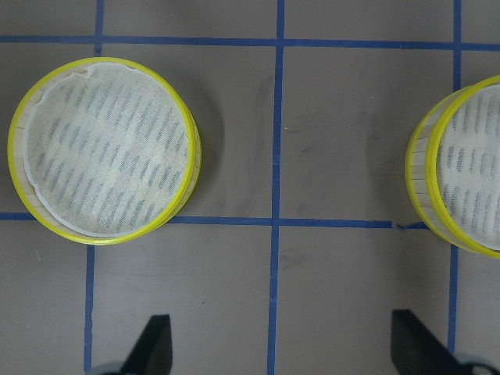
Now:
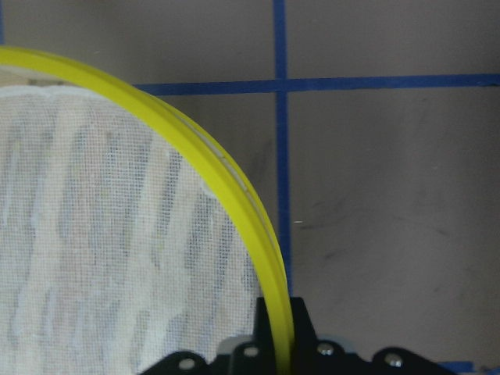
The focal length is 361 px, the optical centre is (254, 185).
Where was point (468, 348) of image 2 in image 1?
[389, 212]
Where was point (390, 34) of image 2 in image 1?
[347, 14]
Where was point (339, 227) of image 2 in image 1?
[311, 132]
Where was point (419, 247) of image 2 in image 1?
[360, 146]
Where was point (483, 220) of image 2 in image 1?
[400, 131]
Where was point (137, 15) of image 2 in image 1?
out of view
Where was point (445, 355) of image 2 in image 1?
[375, 216]
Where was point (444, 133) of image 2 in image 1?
[378, 76]
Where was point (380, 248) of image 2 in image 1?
[337, 146]
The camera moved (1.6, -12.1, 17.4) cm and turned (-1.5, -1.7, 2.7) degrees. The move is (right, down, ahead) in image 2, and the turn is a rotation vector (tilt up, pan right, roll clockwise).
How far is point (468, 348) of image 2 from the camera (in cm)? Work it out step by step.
Same point in image 1: (389, 212)
Lens distortion: small
Without the rotation = (389, 212) rotated by (1.5, 1.7, -2.7) degrees = (402, 196)
Shift in y = 196 - 348 = -152 px
Pixels from centre = 196 - 185 = 11 px
Depth = (focal length · move down - pixels from centre · move ahead) / shift = (361 · (-12.1) - 11 · 17.4) / (-152) = (-4368.1 - 191.4) / (-152) = -4559.5 / (-152) = 30.0 cm
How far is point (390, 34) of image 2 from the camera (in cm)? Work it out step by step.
Same point in image 1: (347, 14)
Lens distortion: small
Without the rotation = (347, 14) rotated by (1.5, 1.7, -2.7) degrees = (351, -4)
Shift in x = 351 - 390 = -39 px
Pixels from centre = 351 - 254 = 97 px
Depth = (focal length · move right - pixels from centre · move ahead) / shift = (361 · 1.6 - 97 · 17.4) / (-39) = (577.6 - 1687.8) / (-39) = -1110.2 / (-39) = 28.5 cm
